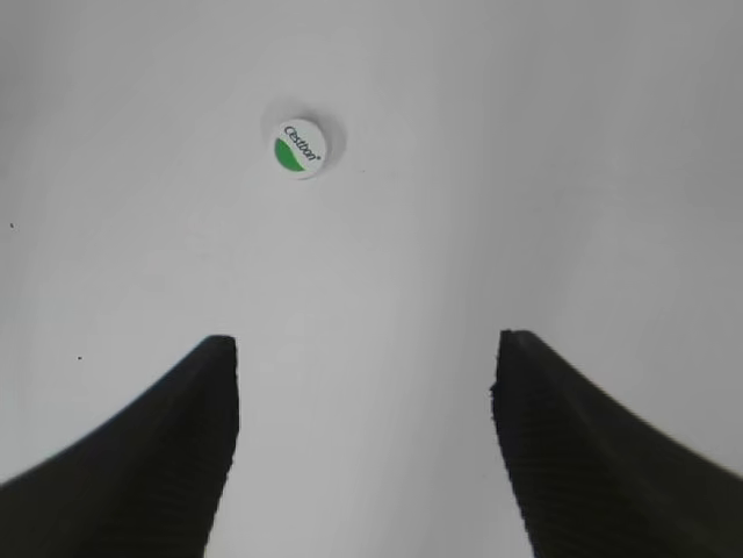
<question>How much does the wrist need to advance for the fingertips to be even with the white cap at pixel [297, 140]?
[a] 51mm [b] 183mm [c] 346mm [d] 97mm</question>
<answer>[b] 183mm</answer>
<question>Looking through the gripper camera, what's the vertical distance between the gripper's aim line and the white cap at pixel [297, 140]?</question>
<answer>9mm up.</answer>
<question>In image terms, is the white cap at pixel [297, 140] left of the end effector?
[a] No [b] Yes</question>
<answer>[b] Yes</answer>
